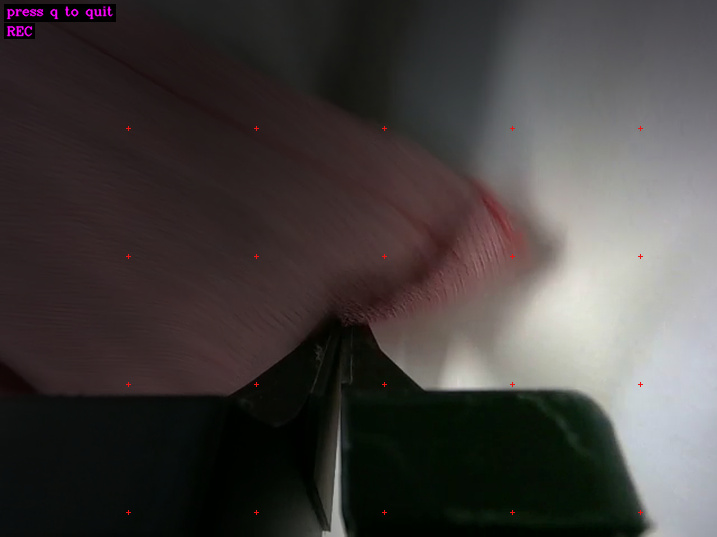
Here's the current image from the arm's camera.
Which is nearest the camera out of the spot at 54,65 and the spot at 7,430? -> the spot at 7,430
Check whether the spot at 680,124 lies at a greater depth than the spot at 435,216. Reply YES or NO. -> NO
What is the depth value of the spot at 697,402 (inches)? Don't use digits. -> five inches
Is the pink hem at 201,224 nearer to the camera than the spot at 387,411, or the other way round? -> the spot at 387,411
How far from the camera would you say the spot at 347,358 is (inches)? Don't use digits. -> four inches
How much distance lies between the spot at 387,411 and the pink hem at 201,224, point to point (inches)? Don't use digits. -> five inches
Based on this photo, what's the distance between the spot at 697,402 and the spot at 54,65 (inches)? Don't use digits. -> eight inches
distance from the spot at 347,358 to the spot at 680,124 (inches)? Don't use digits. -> four inches
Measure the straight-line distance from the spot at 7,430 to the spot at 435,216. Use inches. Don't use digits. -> four inches
